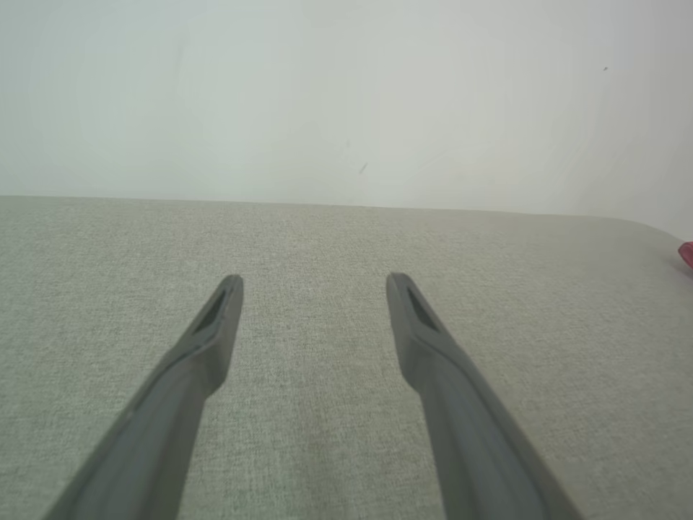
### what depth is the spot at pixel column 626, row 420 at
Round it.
Approximately 20 centimetres

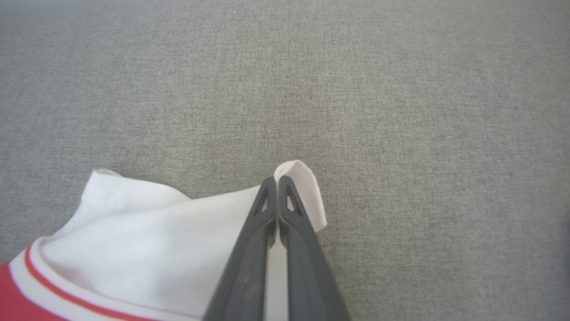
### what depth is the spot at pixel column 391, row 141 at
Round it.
Approximately 12 centimetres

